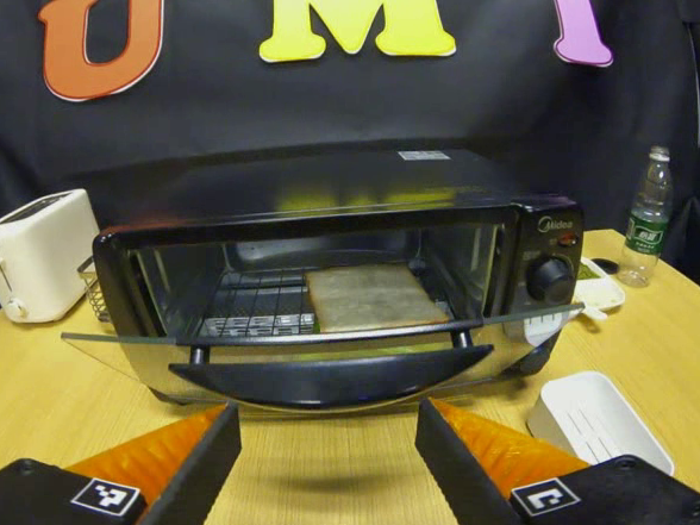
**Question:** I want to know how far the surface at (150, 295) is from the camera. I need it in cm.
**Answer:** 23.5

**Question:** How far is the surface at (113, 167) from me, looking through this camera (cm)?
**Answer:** 54.9

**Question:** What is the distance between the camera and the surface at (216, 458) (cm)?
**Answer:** 11.0

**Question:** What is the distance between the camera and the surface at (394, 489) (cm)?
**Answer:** 21.9

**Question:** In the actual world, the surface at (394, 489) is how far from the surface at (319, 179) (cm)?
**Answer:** 26.7

